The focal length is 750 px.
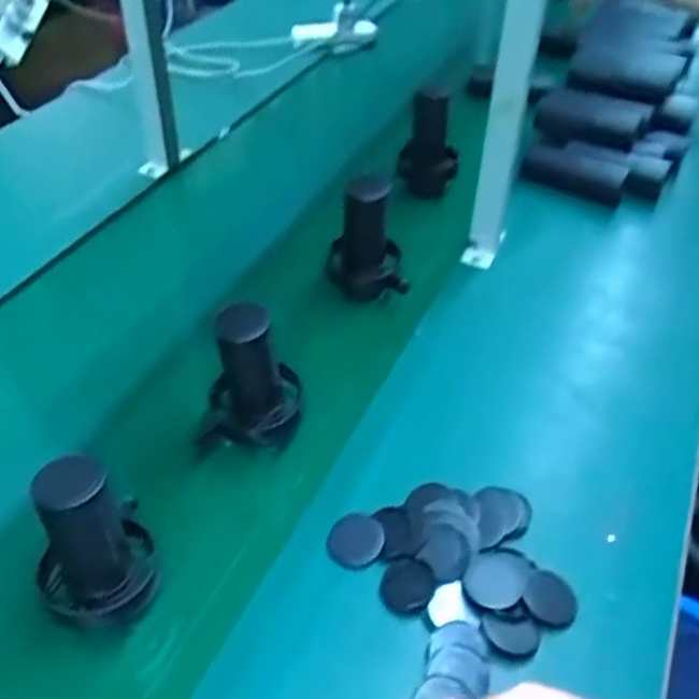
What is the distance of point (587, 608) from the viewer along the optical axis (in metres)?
1.192

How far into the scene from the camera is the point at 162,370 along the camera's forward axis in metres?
1.558

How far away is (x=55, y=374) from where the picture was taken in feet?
5.319

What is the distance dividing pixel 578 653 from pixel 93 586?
0.880 metres

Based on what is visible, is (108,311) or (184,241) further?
(108,311)

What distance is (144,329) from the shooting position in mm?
1517

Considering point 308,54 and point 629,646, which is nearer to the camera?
point 629,646

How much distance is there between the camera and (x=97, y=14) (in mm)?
2360

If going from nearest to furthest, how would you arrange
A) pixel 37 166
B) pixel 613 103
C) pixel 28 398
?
pixel 613 103, pixel 37 166, pixel 28 398

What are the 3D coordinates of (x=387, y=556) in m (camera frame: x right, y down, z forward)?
(0.035, 0.189, 0.680)

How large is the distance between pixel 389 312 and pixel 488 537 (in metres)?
0.439

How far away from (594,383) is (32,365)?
1201mm

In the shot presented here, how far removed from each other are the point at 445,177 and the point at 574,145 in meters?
0.201

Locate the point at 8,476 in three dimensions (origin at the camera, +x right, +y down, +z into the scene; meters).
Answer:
(-0.765, 0.285, 1.669)

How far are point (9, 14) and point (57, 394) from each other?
0.984 metres

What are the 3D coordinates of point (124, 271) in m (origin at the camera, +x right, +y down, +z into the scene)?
(-0.441, -0.152, 1.457)

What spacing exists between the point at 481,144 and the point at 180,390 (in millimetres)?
839

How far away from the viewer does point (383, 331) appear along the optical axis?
1080mm

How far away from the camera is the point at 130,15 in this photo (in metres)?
1.088

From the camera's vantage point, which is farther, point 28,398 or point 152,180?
point 28,398

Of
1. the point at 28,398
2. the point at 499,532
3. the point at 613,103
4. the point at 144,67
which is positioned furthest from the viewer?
the point at 28,398

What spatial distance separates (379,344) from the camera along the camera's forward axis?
1.100 meters

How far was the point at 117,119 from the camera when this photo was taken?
1329 mm
